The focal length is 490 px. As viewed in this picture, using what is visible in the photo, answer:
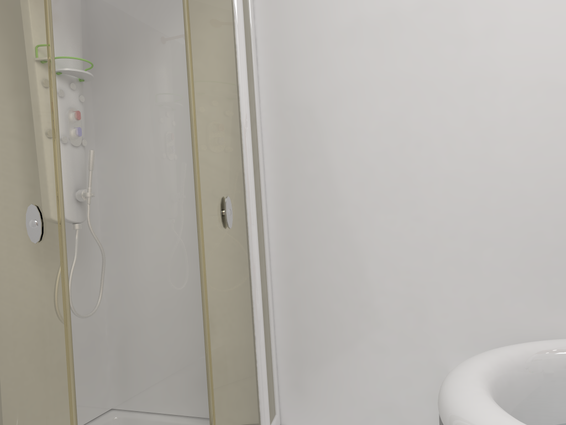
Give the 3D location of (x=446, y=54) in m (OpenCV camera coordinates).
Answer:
(0.59, -0.57, 1.76)

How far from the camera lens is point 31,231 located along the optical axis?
53.2 inches

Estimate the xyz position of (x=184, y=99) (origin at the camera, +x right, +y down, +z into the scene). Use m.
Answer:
(-0.43, -0.49, 2.14)

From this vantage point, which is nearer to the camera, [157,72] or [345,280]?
[345,280]

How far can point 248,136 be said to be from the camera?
1.78 meters

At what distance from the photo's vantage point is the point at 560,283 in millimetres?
1648

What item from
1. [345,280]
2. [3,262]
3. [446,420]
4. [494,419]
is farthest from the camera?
[345,280]

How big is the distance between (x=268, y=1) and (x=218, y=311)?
1.26 m

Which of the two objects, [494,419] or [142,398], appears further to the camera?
[142,398]

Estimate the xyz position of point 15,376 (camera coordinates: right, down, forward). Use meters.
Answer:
(-0.74, 0.46, 1.37)

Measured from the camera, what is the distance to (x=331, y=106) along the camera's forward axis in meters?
1.92

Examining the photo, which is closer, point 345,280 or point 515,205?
point 515,205

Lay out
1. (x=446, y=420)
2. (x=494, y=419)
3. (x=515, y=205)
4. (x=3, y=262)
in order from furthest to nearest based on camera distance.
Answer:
1. (x=515, y=205)
2. (x=3, y=262)
3. (x=446, y=420)
4. (x=494, y=419)

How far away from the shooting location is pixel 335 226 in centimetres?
192

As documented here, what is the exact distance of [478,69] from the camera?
5.67 feet

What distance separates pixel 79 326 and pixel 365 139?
1.47 meters

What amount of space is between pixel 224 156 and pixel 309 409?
42.3 inches

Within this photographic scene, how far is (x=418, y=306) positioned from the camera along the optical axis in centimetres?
182

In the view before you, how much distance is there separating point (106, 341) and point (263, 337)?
93cm

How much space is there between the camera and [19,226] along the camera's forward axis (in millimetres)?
1368

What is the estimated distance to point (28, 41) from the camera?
4.51ft

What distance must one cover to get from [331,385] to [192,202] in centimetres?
96

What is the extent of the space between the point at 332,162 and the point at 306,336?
0.70 m
